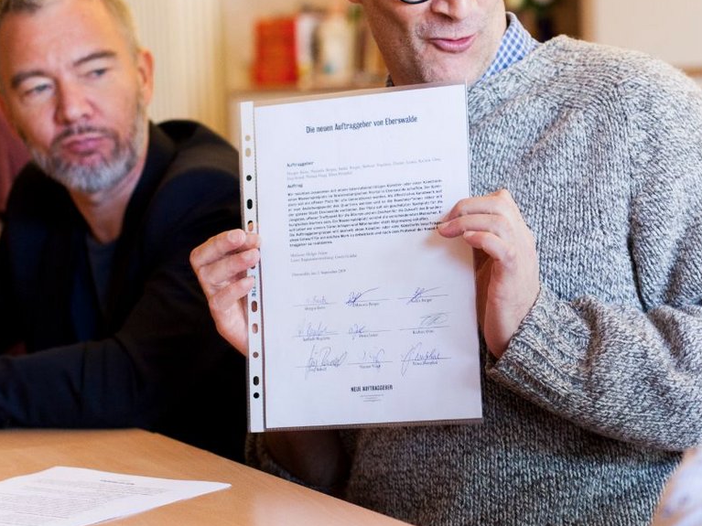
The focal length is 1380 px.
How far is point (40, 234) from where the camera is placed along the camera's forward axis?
2250 millimetres

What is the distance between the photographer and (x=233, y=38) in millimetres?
6152

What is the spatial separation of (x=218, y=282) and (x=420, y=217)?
0.76ft

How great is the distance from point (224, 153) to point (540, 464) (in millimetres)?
852

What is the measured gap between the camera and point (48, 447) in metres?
1.72

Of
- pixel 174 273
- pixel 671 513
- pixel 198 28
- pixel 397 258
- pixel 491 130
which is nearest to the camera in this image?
pixel 671 513

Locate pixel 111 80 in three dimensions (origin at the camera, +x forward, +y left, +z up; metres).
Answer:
(2.17, 0.37, 0.28)

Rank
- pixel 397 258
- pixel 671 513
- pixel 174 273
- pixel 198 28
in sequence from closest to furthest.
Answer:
pixel 671 513
pixel 397 258
pixel 174 273
pixel 198 28

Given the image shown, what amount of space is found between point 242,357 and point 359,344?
53 cm

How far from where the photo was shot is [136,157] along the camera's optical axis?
2141mm

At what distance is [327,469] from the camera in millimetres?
1728

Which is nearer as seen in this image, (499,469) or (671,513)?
(671,513)

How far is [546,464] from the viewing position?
152 cm

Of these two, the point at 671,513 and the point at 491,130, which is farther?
the point at 491,130

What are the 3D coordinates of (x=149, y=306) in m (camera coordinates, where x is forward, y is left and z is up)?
(1.88, 0.27, -0.06)

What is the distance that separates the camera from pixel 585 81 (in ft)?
5.24

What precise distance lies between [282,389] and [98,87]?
35.4 inches

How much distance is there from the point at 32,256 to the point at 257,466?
0.67 meters

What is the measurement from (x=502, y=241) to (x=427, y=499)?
0.40 m

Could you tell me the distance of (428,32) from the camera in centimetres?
163

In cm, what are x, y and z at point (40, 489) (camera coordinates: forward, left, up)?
(147, 32, -24)

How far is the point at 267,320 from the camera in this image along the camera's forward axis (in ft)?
4.69

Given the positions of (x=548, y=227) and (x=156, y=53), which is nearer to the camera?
(x=548, y=227)
